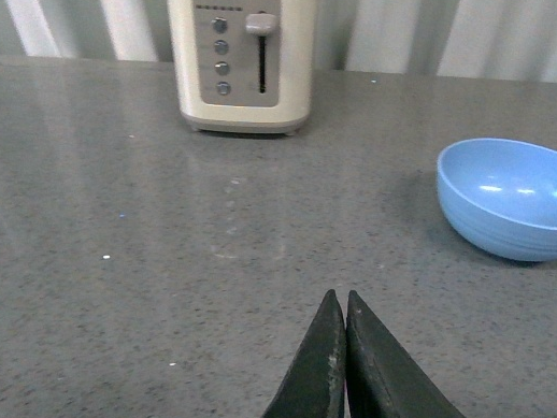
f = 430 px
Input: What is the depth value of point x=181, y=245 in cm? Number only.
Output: 34.1
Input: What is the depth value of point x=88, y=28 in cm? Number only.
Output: 74.2
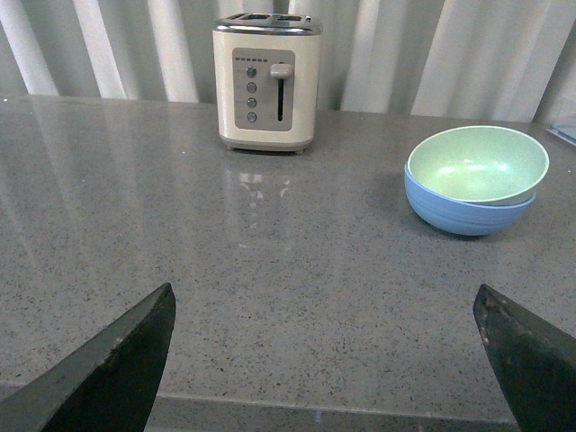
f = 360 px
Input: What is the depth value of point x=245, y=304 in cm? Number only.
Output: 29.8
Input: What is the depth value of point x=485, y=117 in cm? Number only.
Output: 79.0
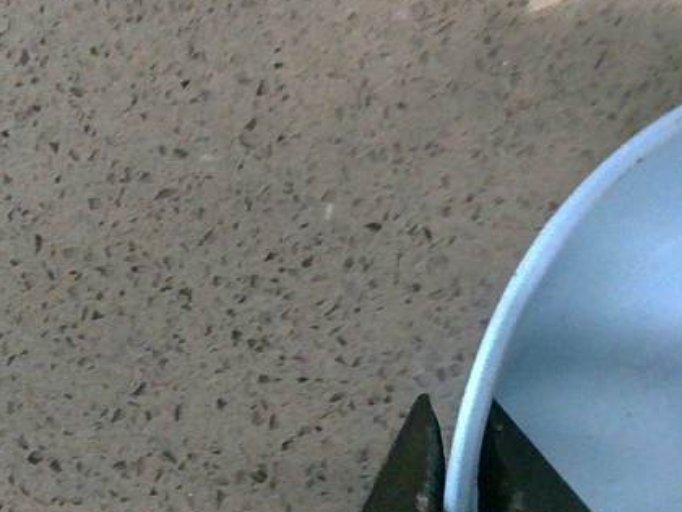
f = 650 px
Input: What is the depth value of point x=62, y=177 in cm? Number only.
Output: 14.5
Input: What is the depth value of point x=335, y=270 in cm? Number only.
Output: 13.9
